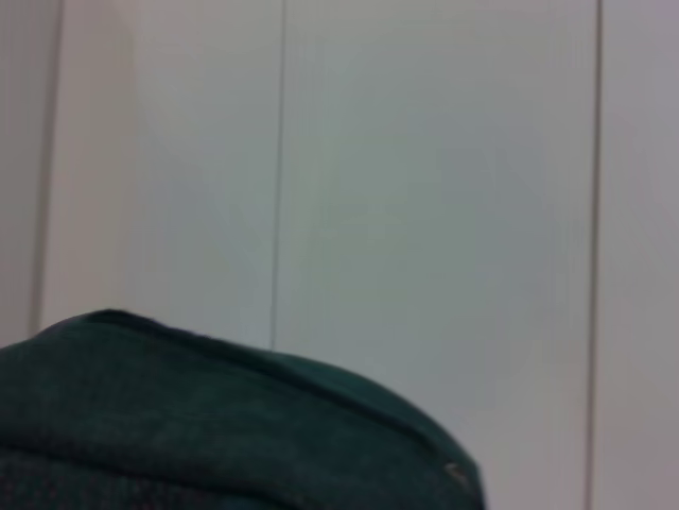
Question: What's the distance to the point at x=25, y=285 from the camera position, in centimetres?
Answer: approx. 108.1 centimetres

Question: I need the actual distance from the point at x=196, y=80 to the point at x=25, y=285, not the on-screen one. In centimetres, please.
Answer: approx. 52.2 centimetres

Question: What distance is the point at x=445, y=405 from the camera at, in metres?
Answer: approx. 0.535 metres

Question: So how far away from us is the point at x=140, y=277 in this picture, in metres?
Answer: approx. 0.873 metres

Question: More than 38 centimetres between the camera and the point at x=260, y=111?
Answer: yes

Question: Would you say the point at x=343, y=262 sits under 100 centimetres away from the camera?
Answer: yes

